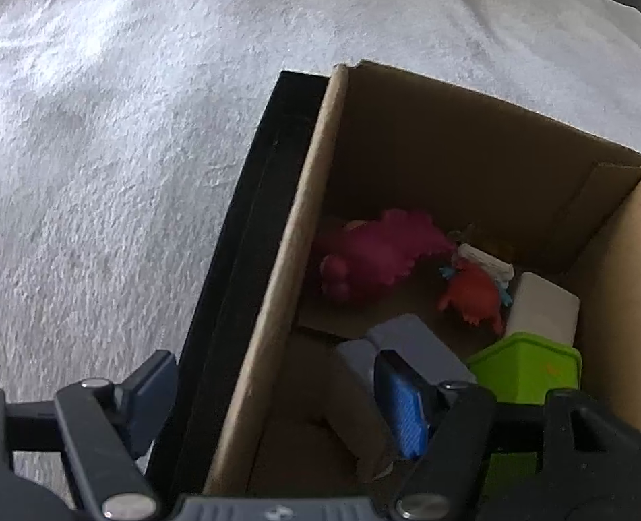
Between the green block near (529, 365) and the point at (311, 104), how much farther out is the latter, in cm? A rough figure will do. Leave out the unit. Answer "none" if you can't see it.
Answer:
13
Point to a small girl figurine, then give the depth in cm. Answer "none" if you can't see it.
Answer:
none
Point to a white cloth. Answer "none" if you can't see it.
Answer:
(27, 170)
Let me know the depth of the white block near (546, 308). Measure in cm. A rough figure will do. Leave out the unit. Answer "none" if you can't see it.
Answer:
23
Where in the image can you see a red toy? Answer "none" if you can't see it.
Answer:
(472, 294)
